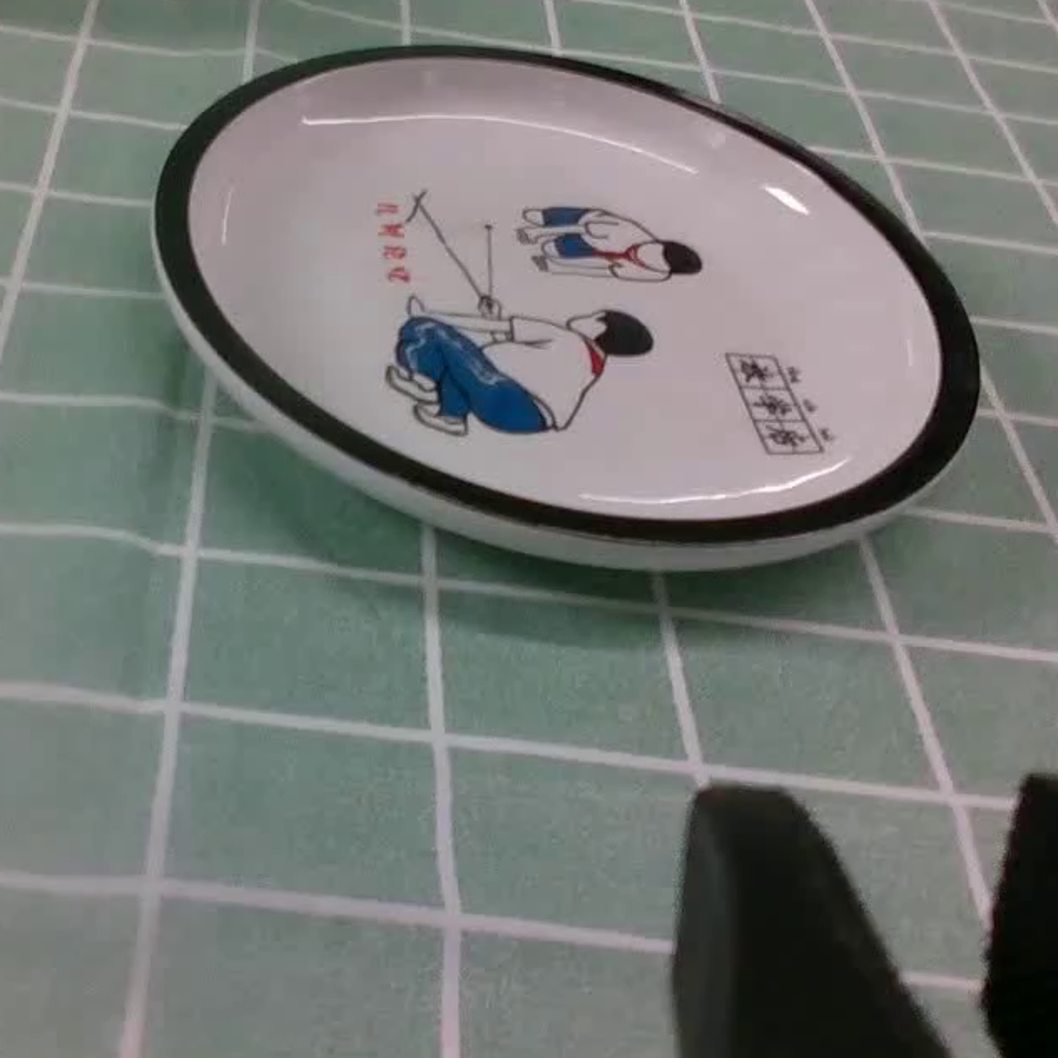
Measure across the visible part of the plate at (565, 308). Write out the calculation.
Physical span ≈ 18.8 cm
Edge pixels: (158, 194), (969, 425)
Apparent span = √((969 − 158)² + (425 − 194)²) = 843 px
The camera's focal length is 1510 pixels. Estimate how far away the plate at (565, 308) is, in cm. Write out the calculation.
Distance = focal length × physical span ÷ apparent span = 1510 × 18.8 ÷ 843 = 33.7 cm
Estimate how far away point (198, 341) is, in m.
0.31
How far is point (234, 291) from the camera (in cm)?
34.0
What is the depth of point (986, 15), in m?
0.55
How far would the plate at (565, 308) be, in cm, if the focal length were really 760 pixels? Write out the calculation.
Distance = focal length × physical span ÷ apparent span = 760 × 18.8 ÷ 843 = 16.9 cm
